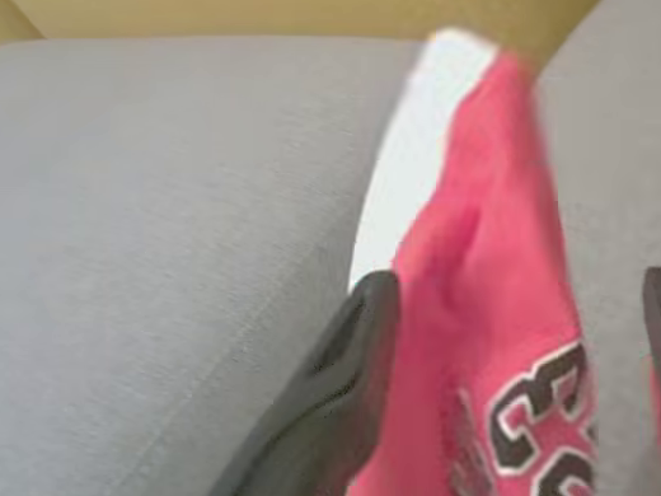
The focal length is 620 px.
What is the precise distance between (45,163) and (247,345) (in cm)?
34.8

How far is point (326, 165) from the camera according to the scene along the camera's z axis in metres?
0.479

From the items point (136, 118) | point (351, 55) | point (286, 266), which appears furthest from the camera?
point (136, 118)

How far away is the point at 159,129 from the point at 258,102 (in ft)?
0.310

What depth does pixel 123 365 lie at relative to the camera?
0.424m

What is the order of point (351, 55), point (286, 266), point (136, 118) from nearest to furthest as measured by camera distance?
1. point (286, 266)
2. point (351, 55)
3. point (136, 118)

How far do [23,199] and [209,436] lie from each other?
329mm

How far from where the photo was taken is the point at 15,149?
726 mm

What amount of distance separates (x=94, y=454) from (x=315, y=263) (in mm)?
165

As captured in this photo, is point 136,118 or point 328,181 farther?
point 136,118

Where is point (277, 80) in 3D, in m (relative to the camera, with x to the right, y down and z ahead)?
(-0.045, -0.152, 0.597)

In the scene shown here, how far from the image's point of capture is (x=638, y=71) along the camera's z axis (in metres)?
0.343

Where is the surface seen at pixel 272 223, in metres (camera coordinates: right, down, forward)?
(-0.037, -0.017, 0.460)

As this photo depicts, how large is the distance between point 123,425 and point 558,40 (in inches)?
18.22

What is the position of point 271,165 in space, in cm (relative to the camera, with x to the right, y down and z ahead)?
(-4.1, -6.2, 49.6)

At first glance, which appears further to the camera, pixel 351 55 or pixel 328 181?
pixel 351 55

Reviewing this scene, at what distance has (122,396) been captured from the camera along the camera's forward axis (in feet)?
1.351

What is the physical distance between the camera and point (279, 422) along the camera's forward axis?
8.0 cm

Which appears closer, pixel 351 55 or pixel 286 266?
pixel 286 266

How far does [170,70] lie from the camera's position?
2.392 feet

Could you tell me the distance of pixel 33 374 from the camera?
0.449 metres

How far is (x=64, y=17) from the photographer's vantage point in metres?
1.186

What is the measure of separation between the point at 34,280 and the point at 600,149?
1.349ft
